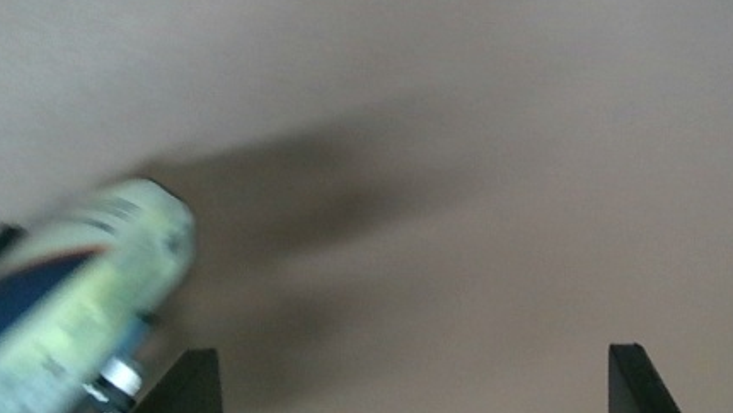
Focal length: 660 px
What advance is still needed to bring the fingertips level with the can? Answer: 11.0 cm
Need the left-right offset of the can wrt the fingertips. Answer: Left: 18.0 cm
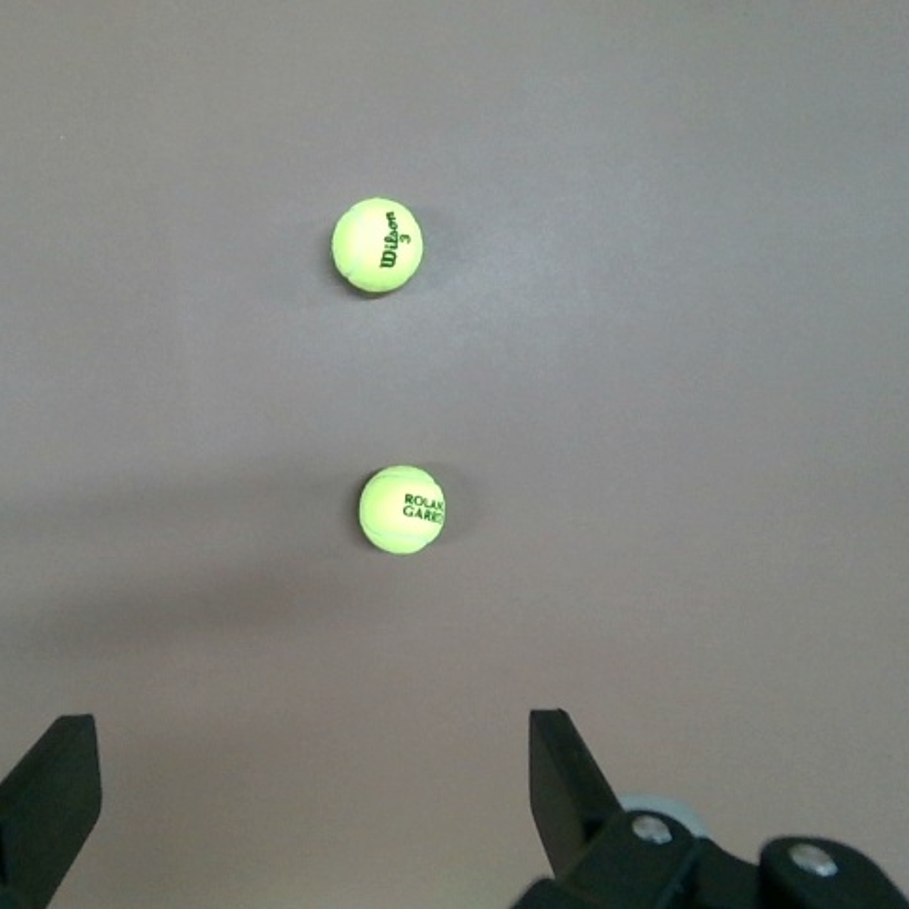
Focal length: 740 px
What advance is still needed to bring the fingertips level with the tennis ball at (377, 235)? Answer: 38.7 cm
Need the left-right offset of the tennis ball at (377, 235) wrt the fingertips. Answer: Right: 2.6 cm
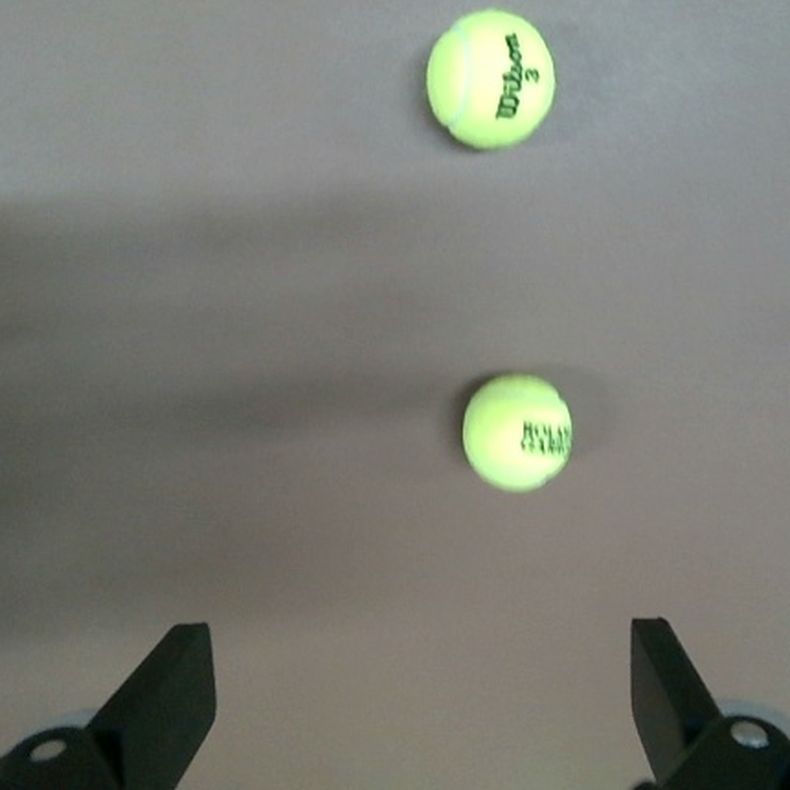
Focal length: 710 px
What advance is still needed to bring the fingertips level with the tennis ball at (491, 68)? Answer: 21.4 cm
Need the left-right offset of the tennis ball at (491, 68) wrt the fingertips. Answer: Right: 2.4 cm
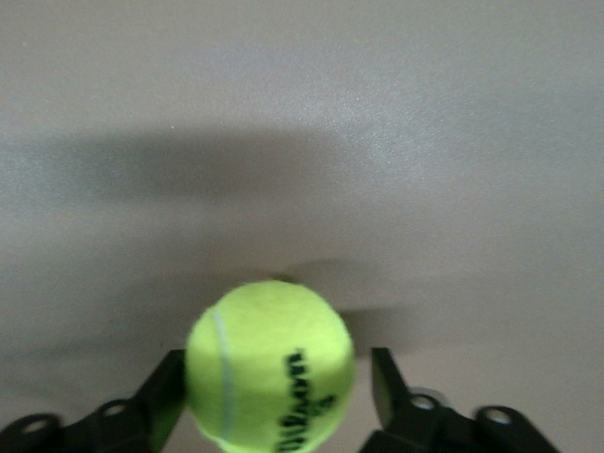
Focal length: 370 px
Need the left-right offset of the tennis ball wrt the fingertips. Answer: Left: 0.1 cm
